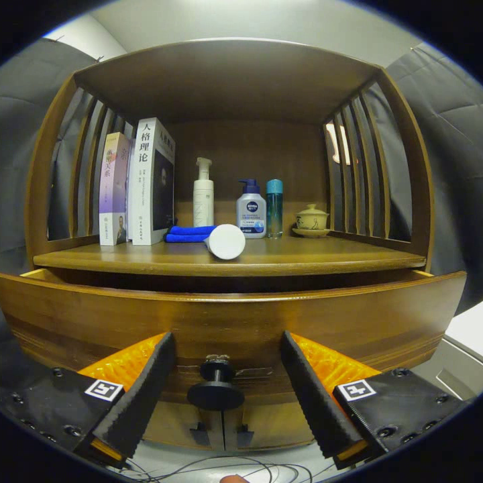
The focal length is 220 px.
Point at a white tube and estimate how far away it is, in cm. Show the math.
Pixel: (225, 241)
Endpoints: (212, 230), (241, 253)
Span in the image = √((241 - 212)² + (253 - 230)²) = 37 px
Actual span ≈ 3.8 cm
Depth = focal length × actual span / span in the image = 220 × 3.8 / 37 = 22.6 cm
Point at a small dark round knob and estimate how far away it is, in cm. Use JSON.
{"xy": [216, 392], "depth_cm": 10.6}
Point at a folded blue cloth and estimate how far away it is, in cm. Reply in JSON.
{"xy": [189, 233], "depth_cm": 38.1}
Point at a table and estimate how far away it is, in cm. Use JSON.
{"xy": [321, 258], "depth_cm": 23.7}
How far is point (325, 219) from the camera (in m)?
0.457
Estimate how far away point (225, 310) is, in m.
0.137
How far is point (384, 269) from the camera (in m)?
0.216
